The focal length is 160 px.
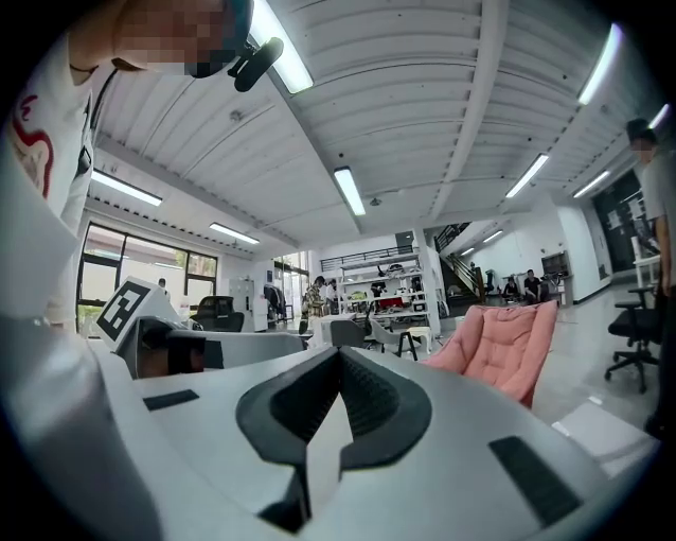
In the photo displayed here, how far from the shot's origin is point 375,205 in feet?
8.366

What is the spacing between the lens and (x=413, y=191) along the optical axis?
107.29 inches

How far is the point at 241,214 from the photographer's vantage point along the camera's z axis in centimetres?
279.3

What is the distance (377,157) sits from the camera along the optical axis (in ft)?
6.393

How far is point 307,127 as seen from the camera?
1.399 metres

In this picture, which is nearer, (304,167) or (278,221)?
(304,167)

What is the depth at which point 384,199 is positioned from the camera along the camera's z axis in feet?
9.835

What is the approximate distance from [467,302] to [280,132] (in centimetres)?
646.3

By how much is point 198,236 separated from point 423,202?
17.532ft

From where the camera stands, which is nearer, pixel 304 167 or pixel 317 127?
pixel 317 127

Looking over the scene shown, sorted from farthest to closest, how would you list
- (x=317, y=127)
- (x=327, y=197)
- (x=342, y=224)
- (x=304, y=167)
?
(x=342, y=224) → (x=327, y=197) → (x=304, y=167) → (x=317, y=127)

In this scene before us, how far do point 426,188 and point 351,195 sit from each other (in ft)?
5.241

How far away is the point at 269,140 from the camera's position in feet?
4.909

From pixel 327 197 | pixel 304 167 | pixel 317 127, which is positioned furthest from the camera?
pixel 327 197

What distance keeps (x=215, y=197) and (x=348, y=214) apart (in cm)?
258.9

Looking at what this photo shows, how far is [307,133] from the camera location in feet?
4.676

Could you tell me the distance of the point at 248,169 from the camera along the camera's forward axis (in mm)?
1860

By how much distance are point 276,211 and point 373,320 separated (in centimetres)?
270.3

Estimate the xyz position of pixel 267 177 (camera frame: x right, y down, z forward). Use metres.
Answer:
(-1.060, -1.390, 2.092)

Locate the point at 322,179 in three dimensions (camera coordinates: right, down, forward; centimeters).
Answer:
(-24.0, -140.3, 227.5)

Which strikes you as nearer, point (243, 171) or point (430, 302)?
point (243, 171)

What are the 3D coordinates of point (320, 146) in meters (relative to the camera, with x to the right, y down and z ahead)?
(-0.225, -1.568, 1.726)

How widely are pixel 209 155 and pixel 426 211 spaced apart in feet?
14.233
